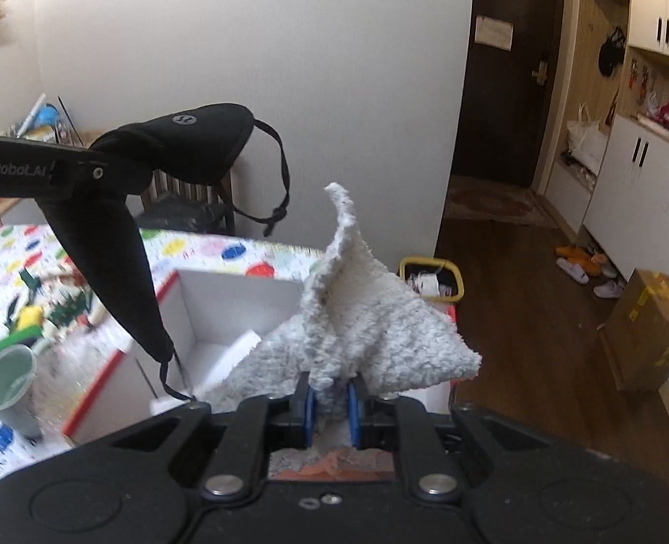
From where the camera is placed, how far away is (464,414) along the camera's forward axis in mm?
83

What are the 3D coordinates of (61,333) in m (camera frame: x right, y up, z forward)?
(-0.373, -0.076, 0.386)

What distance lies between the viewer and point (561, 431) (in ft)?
3.404

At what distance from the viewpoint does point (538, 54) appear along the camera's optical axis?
206.6cm

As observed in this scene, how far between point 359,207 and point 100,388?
3.732 feet

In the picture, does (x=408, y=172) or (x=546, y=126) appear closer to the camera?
(x=408, y=172)

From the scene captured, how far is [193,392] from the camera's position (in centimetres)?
34.2

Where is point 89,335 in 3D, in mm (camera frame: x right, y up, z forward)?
(-326, -79, 396)

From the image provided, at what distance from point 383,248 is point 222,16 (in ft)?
3.352

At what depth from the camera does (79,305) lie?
1.358 feet

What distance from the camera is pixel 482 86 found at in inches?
90.58

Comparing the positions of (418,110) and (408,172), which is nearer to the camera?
(418,110)

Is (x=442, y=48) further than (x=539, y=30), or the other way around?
(x=539, y=30)

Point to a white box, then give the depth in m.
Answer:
(224, 315), 0.376 m

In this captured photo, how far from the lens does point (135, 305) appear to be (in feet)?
0.573

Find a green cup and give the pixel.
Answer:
(9, 378)

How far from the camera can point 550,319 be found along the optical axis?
4.985 feet

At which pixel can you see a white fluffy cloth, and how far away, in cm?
(365,333), 14.4 cm

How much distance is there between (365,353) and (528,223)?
2565mm

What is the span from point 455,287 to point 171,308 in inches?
43.54
